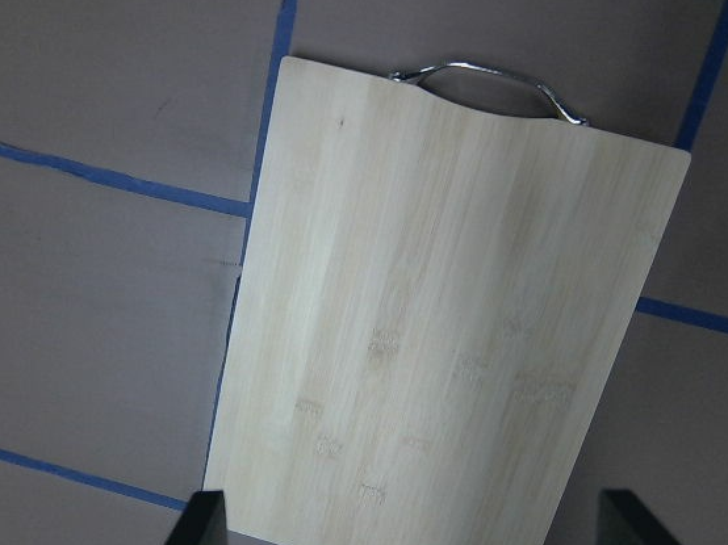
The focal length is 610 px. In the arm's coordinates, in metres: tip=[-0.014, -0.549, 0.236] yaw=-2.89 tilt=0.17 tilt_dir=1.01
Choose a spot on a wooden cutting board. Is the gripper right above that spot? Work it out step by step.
Wooden cutting board: pixel (448, 263)
Going straight down, the gripper lands at: (427, 295)
Gap right in the picture ≈ 0.013 m
Gap up in the picture ≈ 0.022 m
Picture right, in the arm's axes = (cos(yaw), sin(yaw)) = (cos(-2.89), sin(-2.89)) = (-0.969, -0.249)
Picture up, in the arm's axes = (-sin(yaw), cos(yaw)) = (0.249, -0.969)
Move = gap right · picture right + gap up · picture up = 0.013 · (-0.969, -0.249) + 0.022 · (0.249, -0.969) = (-0.007, -0.025) m
New position = tip + move = (-0.014, -0.549) + (-0.007, -0.025) = (-0.021, -0.574) m
Length of the move = √((-0.007)² + (-0.025)²) = 0.026 m
Lined up (within 0.02 m)? 0.026 ≥ 0.02, so no
